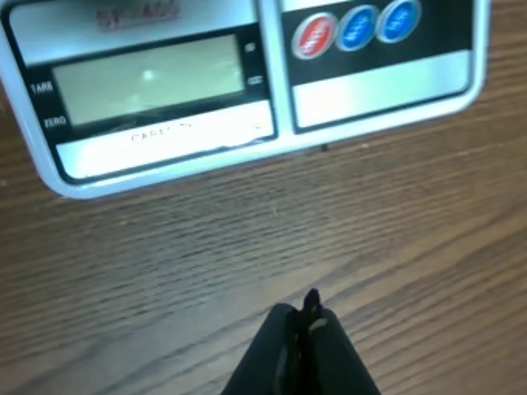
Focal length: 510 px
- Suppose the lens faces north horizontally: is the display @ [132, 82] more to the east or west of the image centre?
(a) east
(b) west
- b
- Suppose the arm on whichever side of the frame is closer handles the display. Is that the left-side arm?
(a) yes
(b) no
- a
